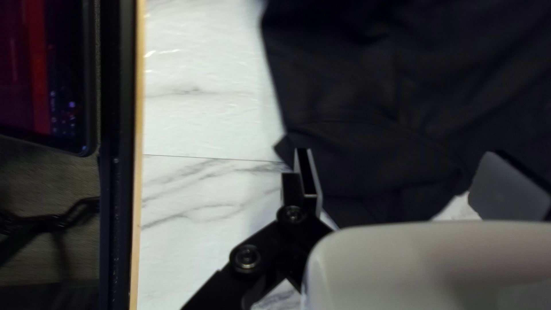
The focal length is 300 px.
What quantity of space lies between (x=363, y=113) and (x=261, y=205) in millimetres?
109

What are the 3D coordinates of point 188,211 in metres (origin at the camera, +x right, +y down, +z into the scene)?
(-0.060, 0.041, 0.225)

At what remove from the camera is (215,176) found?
22.3 cm

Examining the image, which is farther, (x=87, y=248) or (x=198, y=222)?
(x=87, y=248)

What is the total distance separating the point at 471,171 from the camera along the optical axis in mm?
301

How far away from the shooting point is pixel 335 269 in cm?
6.7

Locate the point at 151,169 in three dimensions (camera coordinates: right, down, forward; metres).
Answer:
(-0.080, 0.009, 0.206)

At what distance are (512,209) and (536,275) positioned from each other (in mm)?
74

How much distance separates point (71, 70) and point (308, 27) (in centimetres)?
14.4

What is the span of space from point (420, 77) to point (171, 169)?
0.656 ft

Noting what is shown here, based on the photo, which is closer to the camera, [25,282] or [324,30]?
[324,30]

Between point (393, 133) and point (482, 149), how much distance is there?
0.113 meters

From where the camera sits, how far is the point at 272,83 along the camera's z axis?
213mm

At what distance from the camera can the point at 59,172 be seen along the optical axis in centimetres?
102.8

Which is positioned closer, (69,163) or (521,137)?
(521,137)

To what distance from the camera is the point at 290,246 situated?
95 millimetres

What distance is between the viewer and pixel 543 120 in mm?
300

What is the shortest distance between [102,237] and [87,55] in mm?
123

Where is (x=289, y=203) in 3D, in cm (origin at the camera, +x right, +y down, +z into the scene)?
(0.8, 1.7, 11.1)

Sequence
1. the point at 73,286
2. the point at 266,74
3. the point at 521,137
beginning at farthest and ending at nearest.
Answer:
the point at 73,286, the point at 521,137, the point at 266,74

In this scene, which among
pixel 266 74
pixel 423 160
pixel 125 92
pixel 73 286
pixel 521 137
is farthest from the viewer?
pixel 73 286

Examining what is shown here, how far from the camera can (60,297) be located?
107.0 cm

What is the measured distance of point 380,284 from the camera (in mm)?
63
